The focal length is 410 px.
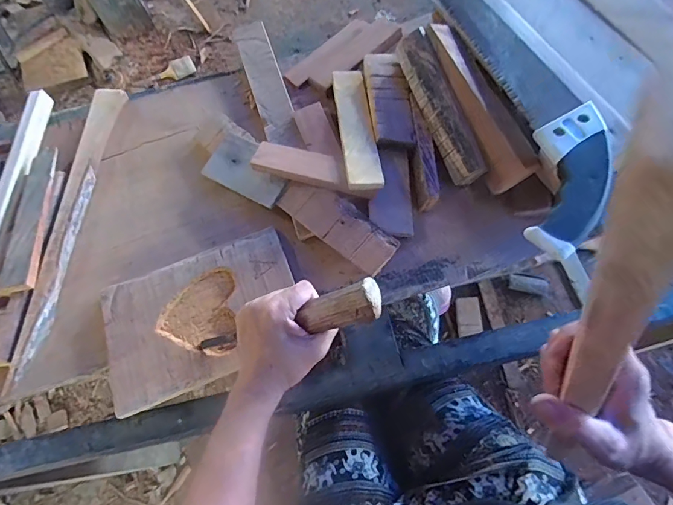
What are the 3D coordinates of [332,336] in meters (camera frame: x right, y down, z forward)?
(-0.004, 0.078, 0.384)

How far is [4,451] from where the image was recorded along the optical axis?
0.458 meters

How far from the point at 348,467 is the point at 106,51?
5.898 ft

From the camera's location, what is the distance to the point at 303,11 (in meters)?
1.708

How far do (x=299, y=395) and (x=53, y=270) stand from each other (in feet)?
1.118

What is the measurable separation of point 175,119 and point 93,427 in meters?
0.423

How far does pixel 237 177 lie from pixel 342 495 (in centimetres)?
39.5

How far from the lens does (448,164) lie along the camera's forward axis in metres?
0.501

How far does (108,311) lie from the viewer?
18.99 inches

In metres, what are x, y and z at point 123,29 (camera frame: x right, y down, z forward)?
(-0.850, -0.890, 1.634)

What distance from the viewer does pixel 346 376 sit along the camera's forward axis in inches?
18.07

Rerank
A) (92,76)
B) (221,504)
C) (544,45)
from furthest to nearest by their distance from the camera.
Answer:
(92,76), (544,45), (221,504)

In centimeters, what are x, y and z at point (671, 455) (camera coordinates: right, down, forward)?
(24.3, 14.7, 30.3)

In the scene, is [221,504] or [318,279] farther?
[318,279]

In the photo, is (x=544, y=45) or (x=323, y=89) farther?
(x=323, y=89)

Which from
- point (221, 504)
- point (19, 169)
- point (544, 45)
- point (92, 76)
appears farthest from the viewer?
point (92, 76)

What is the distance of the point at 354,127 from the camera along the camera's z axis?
0.528 metres

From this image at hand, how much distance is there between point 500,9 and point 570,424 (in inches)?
19.02

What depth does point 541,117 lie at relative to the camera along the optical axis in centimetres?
43.8

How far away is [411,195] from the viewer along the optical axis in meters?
0.515

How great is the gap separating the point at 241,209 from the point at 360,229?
160 millimetres

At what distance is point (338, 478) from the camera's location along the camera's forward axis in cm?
46.4

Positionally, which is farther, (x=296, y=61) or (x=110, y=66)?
(x=110, y=66)
